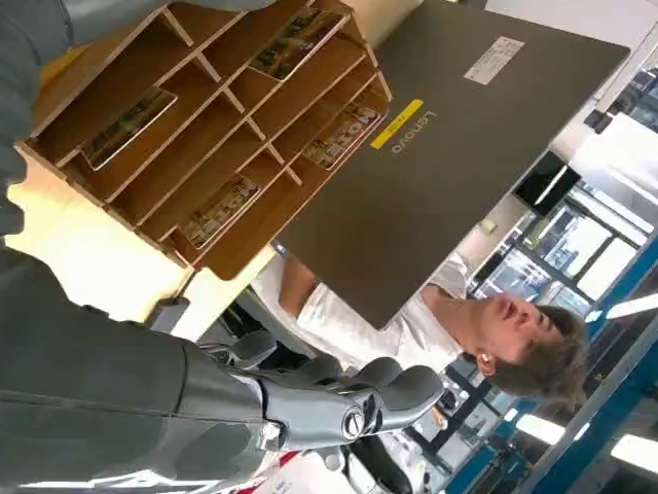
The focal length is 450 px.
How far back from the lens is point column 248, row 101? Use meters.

Somewhere near 0.291 m.

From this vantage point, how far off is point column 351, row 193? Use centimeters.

Looks like 45.6 cm.

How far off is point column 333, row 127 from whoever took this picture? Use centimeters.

Looks like 32.9 cm.

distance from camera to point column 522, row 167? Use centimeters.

40.2 cm or so.

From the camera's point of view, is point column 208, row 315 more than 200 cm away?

no

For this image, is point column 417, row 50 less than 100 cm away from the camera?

yes

